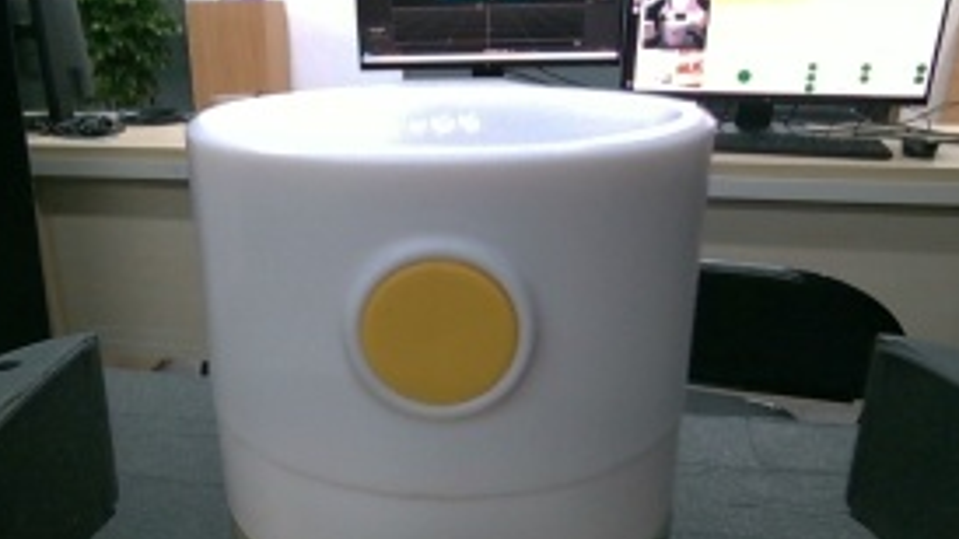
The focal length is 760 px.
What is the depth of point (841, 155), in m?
1.39
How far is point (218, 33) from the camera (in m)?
4.29
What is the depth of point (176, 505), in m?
0.23
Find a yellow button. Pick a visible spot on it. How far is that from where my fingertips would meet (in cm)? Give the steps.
Where the fingertips would meet: at (471, 353), depth ≈ 11.2 cm
Yellow button: at (442, 327), depth ≈ 6.6 cm
Forward = object depth - fingertip depth = 6.6 - 11.2 = -4.6 cm
Right of the fingertips ≈ -0.6 cm
Down from the fingertips ≈ -0.5 cm
Total distance = sqrt(forward^2 + right^2 + down^2) = sqrt((-4.6)^2 + (-0.6)^2 + (-0.5)^2) = 4.7 cm
